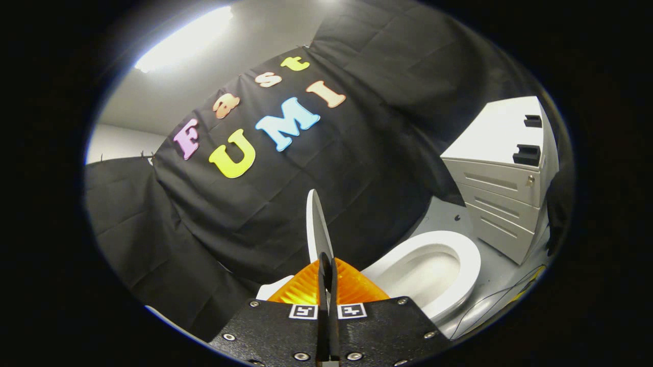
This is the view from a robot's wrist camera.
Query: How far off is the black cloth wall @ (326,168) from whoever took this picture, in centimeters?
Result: ~99.6 cm
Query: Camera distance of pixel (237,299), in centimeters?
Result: ~64.3 cm
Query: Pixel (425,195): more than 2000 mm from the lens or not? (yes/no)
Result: no
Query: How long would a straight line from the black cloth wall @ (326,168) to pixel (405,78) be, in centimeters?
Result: ~85.9 cm
